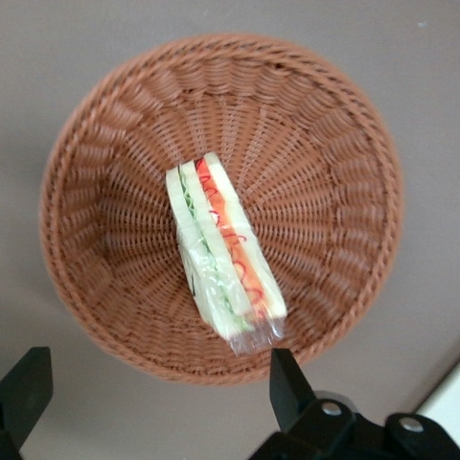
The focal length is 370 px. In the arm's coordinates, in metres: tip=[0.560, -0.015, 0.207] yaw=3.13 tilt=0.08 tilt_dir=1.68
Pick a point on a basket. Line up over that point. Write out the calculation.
Basket: pixel (300, 141)
Spot straight below the gripper: (174, 243)
Error right in the picture ≈ 0.112 m
Error up in the picture ≈ 0.088 m
Picture right, in the arm's axes = (cos(yaw), sin(yaw)) = (cos(3.13), sin(3.13)) = (-1.000, 0.012)
Picture up, in the arm's axes = (-sin(yaw), cos(yaw)) = (-0.012, -1.000)
Move = error right · picture right + error up · picture up = 0.112 · (-1.000, 0.012) + 0.088 · (-0.012, -1.000) = (-0.113, -0.087) m
New position = tip + move = (0.560, -0.015) + (-0.113, -0.087) = (0.447, -0.102) m
Distance to move = √((-0.113)² + (-0.087)²) = 0.143 m
Lined up already (within 0.02 m)? 0.143 ≥ 0.02, so no
